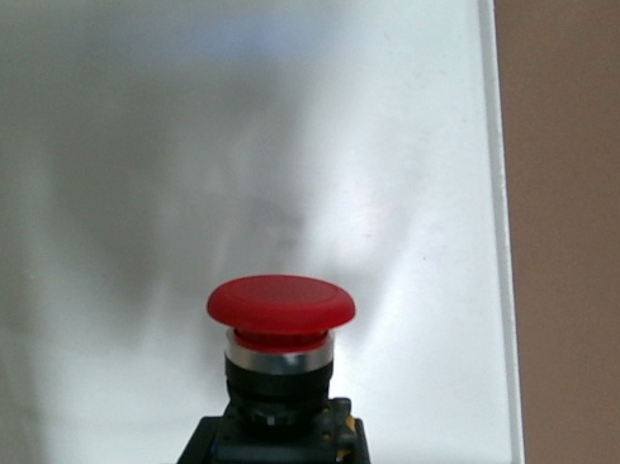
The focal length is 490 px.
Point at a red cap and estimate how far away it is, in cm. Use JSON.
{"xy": [278, 312], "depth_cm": 12.5}
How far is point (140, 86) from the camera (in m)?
0.18
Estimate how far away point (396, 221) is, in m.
0.20
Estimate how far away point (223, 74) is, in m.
0.19
